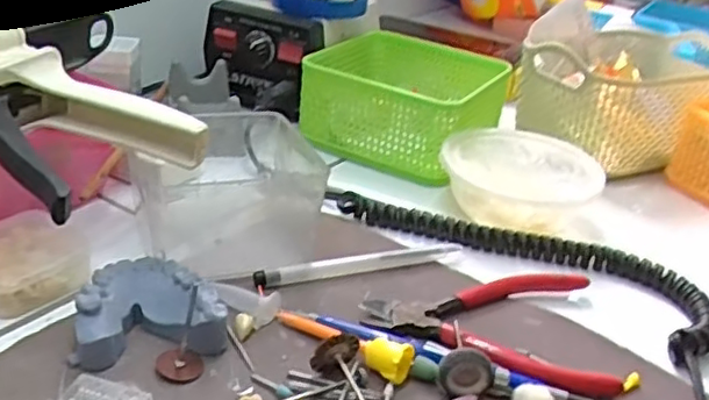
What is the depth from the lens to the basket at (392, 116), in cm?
57.8
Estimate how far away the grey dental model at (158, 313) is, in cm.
34.4
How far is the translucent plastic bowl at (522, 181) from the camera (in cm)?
48.7
